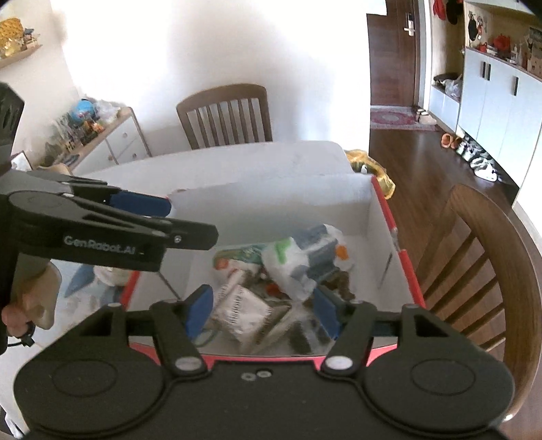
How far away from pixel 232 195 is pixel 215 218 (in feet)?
0.162

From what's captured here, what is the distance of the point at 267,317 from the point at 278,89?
117.9cm

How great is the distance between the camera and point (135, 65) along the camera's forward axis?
1030 mm

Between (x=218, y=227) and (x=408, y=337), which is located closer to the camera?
(x=408, y=337)

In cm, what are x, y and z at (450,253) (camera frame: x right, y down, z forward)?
(96.8, 16.8, 112.1)

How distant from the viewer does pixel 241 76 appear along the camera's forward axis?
3.650ft

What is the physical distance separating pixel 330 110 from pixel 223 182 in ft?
3.092

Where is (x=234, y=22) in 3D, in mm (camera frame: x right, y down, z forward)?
(-160, -920, 912)

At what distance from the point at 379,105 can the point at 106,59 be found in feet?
8.932

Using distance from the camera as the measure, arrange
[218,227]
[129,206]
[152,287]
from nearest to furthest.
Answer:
[129,206] → [152,287] → [218,227]

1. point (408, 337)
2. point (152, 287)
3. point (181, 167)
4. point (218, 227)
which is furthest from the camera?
point (181, 167)

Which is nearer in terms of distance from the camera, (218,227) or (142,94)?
(218,227)

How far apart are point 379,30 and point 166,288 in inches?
116.82

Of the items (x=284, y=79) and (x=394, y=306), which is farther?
(x=284, y=79)

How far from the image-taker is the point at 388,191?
1.231 metres

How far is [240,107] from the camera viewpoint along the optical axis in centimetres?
117.0

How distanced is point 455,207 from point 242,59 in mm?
1100

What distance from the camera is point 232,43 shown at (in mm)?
990

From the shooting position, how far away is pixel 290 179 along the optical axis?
12.42 inches

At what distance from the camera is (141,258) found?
11.1cm

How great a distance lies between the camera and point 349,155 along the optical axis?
1324 millimetres

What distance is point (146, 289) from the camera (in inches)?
9.98

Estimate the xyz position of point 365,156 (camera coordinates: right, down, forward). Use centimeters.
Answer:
(52.1, -35.6, 131.6)
